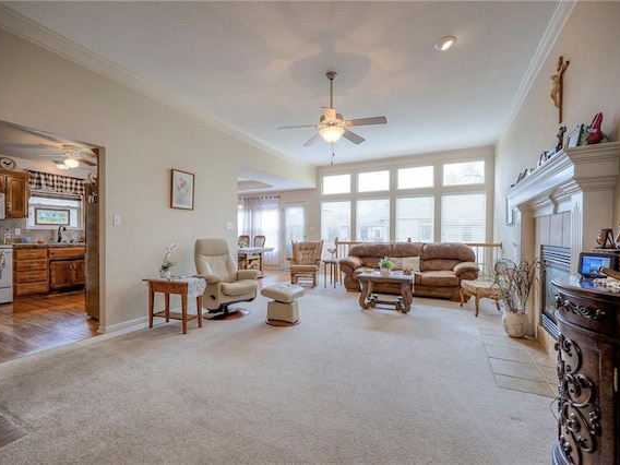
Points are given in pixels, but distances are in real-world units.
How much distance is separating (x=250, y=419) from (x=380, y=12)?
317 centimetres

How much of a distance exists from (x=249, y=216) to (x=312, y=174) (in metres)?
2.56

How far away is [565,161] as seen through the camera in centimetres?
197

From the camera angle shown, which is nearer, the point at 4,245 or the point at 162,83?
the point at 162,83

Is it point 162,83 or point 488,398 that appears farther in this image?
point 162,83

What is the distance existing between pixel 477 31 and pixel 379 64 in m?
0.92

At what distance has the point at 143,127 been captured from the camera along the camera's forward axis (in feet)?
11.8

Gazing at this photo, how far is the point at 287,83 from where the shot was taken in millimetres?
3573

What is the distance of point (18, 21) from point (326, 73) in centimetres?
284

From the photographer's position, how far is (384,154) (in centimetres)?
693

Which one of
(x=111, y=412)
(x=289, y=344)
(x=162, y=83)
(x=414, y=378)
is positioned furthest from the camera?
(x=162, y=83)

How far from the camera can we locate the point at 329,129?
3292mm

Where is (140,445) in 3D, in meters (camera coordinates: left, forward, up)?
(0.90, 1.53, -1.13)

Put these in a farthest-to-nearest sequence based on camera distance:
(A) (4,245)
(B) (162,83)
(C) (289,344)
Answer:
(A) (4,245)
(B) (162,83)
(C) (289,344)

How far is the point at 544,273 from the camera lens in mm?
3120

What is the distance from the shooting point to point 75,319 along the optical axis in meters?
3.69

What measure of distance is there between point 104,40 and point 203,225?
252cm

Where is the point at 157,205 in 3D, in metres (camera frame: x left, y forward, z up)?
(2.01, 3.79, 0.35)

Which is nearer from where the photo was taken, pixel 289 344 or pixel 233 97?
pixel 289 344

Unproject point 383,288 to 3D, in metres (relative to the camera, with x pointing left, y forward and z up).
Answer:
(-1.33, 5.40, -1.03)

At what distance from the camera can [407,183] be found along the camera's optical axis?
7240 mm

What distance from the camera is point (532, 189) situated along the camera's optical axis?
9.53 ft

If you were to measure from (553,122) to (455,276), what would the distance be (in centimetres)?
285
